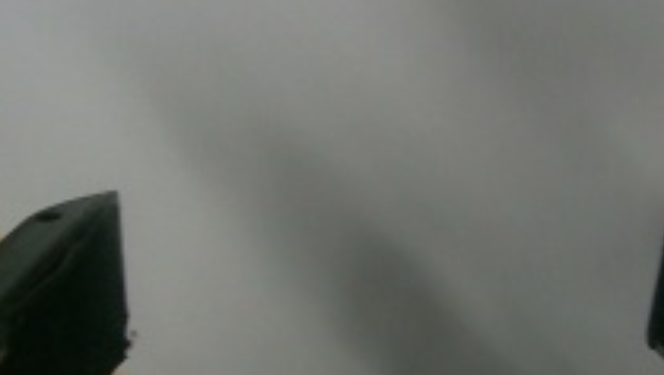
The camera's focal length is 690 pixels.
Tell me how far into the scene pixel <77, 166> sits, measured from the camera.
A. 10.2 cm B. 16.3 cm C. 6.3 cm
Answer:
B
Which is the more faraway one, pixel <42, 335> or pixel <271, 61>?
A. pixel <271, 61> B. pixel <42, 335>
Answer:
A
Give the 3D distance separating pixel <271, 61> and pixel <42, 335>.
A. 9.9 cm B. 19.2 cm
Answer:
A
